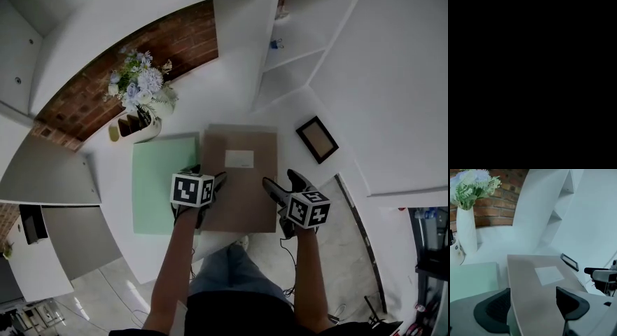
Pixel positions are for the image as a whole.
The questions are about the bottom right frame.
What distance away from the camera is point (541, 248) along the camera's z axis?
0.42m

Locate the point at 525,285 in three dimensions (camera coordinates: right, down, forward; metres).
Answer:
(-0.017, 0.071, 0.118)

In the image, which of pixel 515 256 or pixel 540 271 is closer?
pixel 540 271

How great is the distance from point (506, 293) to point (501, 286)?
0.291ft

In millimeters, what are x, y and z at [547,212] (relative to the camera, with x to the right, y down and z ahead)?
(61, -176, 240)

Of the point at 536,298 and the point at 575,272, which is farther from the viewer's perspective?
the point at 575,272

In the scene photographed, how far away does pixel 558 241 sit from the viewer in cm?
52.1

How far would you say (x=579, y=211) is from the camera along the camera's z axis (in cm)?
35.9

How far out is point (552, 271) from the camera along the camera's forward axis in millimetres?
182

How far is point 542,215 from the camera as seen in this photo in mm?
257

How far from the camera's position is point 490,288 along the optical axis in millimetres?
107

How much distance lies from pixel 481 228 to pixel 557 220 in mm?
517

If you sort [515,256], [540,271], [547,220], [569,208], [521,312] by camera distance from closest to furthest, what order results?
1. [521,312]
2. [540,271]
3. [515,256]
4. [547,220]
5. [569,208]

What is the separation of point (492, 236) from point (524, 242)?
19.2cm

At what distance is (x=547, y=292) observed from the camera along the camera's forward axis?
119 mm

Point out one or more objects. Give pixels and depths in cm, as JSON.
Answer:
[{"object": "brown folder", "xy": [522, 272], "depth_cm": 14.5}]

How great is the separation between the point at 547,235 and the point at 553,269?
40.9 cm

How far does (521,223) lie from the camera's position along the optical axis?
33.6cm
